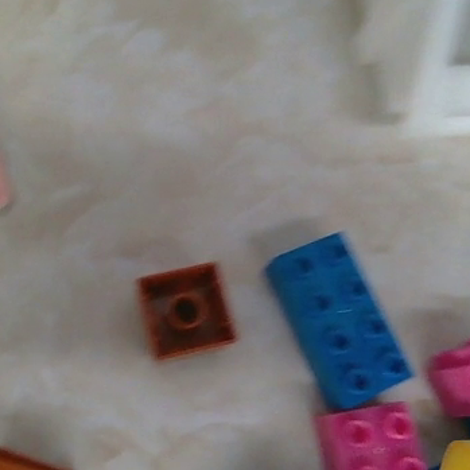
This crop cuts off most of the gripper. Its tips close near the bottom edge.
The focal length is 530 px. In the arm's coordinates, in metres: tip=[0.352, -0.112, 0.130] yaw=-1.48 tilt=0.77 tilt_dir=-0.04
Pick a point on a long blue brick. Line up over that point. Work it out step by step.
Long blue brick: pixel (338, 318)
Where the gripper would land: (135, 450)
Gap right in the image ≈ 0.076 m
Gap up in the image ≈ 0.049 m
Image right, in the arm's axes = (cos(yaw), sin(yaw)) = (cos(-1.48), sin(-1.48)) = (0.091, -0.996)
Image up, in the arm's axes = (-sin(yaw), cos(yaw)) = (0.996, 0.091)
Move = gap right × image right + gap up × image up = 0.076 × (0.091, -0.996) + 0.049 × (0.996, 0.091) = (0.056, -0.071) m
Goal = tip + move = (0.352, -0.112) + (0.056, -0.071) = (0.408, -0.183) m
Distance to move = √(0.056² + (-0.071)²) = 0.090 m
Lined up before the move (within 0.02 m)? 0.090 ≥ 0.02, so no
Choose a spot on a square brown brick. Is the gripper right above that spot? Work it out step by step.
Square brown brick: pixel (187, 310)
Where the gripper would land: (135, 450)
Gap right in the image ≈ 0.018 m
Gap up in the image ≈ 0.052 m
Image right, in the arm's axes = (cos(yaw), sin(yaw)) = (cos(-1.48), sin(-1.48)) = (0.091, -0.996)
Image up, in the arm's axes = (-sin(yaw), cos(yaw)) = (0.996, 0.091)
Move = gap right × image right + gap up × image up = 0.018 × (0.091, -0.996) + 0.052 × (0.996, 0.091) = (0.053, -0.013) m
Goal = tip + move = (0.352, -0.112) + (0.053, -0.013) = (0.405, -0.125) m
Distance to move = √(0.053² + (-0.013)²) = 0.055 m
Lined up (within 0.02 m)? 0.055 ≥ 0.02, so no
